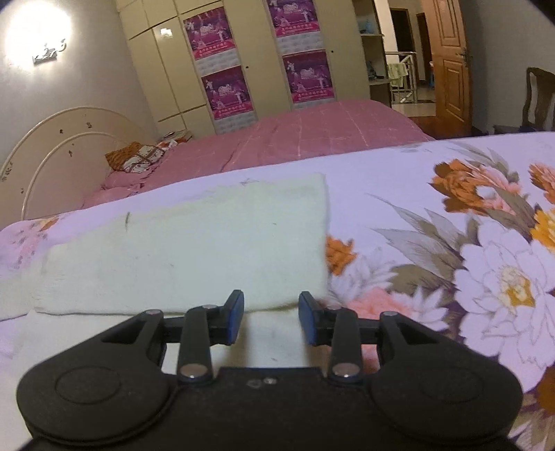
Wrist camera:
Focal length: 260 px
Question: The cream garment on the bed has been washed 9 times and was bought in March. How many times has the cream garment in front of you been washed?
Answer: The cream garment has been washed 9 times.

Question: Now determine: the cream knit garment @ 194,250 or pixel 91,105, which is farther from the camera?
Answer: pixel 91,105

Question: For this image, is the floral bedsheet @ 434,278 less than 22 cm away from the camera? Return a boolean.
Answer: true

Question: Using depth, how far is pixel 378,184 from the floral bedsheet @ 434,278? A rough figure will do.
Answer: around 14 cm

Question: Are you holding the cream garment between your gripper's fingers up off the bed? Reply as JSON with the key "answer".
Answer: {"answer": "no"}

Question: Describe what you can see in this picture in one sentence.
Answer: A black gripper is in front of a cream garment spread out on a flower-patterned bedsheet, with a pink-covered bed, cabinets and an open wooden door in the background.

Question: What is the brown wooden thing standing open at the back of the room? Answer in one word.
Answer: Door

